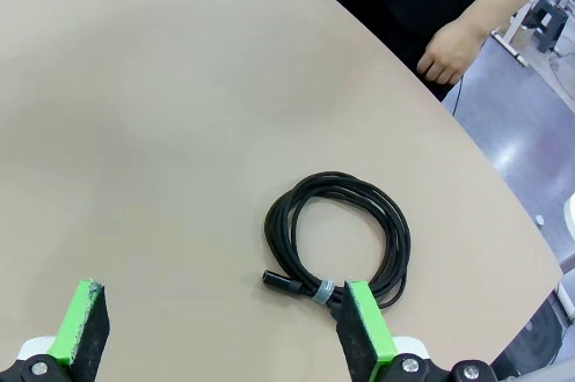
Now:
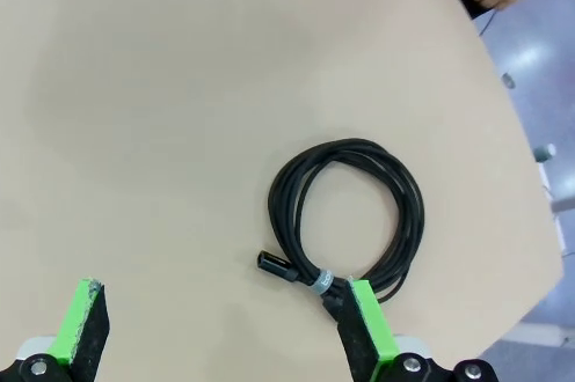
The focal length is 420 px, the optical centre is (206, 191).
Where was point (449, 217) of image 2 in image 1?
[434, 234]
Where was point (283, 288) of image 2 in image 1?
[290, 304]
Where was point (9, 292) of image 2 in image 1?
[29, 321]
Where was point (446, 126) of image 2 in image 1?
[414, 163]
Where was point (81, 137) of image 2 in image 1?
[98, 190]
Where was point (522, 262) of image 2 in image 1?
[517, 266]
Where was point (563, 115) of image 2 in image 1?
[546, 188]
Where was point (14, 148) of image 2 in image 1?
[38, 200]
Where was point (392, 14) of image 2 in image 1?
[350, 85]
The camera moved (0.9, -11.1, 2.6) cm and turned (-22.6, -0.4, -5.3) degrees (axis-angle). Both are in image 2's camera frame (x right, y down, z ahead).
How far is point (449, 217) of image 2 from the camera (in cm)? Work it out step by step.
In image 1: (434, 234)
Lens distortion: too large to triangulate
Estimated depth ≈ 35.1 cm
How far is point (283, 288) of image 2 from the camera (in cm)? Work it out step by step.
In image 1: (290, 304)
Lens distortion: small
Corrected for the turn = (290, 304) rotated by (22.6, 0.4, 5.3) degrees = (288, 143)
Parallax in y = 143 - 288 = -145 px
Pixels from centre = 143 - 191 = -48 px
Depth = (focal length * move down - pixels from centre * move ahead) / parallax = (420 * (-11.1) - (-48) * 2.6) / (-145) = (-4662 - (-124.8)) / (-145) = -4537.2 / (-145) = 31.3 cm
